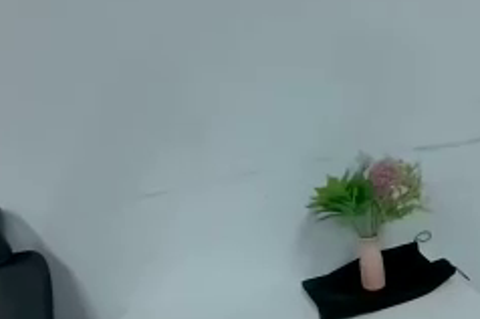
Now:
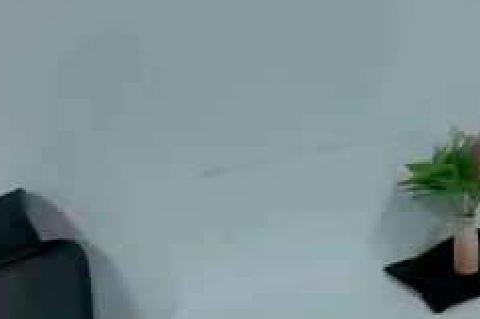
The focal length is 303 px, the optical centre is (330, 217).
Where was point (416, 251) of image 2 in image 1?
[331, 267]
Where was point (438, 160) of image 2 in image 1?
[342, 183]
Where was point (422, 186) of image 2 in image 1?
[324, 208]
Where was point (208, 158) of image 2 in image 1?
[144, 184]
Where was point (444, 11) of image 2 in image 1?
[357, 41]
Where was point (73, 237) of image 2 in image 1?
[39, 249]
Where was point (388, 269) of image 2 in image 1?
[304, 284]
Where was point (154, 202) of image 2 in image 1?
[102, 222]
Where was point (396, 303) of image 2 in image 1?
[303, 316]
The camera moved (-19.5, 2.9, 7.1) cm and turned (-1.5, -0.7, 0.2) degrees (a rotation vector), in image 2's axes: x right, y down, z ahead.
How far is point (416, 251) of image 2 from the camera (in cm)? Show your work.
Same point in image 1: (331, 267)
Lens distortion: small
Without the rotation = (331, 267) rotated by (1.5, 0.7, -0.2) degrees = (335, 259)
Disparity in x = 335 - 416 = -81 px
Pixels from centre = 335 - 330 = 5 px
Depth = (focal length * move right - pixels from centre * move ahead) / disparity = (303 * (-19.5) - 5 * 7.1) / (-81) = (-5908.5 - 35.5) / (-81) = -5944 / (-81) = 73.4 cm
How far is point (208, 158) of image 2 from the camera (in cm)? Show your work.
Same point in image 1: (144, 184)
Lens distortion: too large to triangulate
Depth by eye ~ 62.8 cm
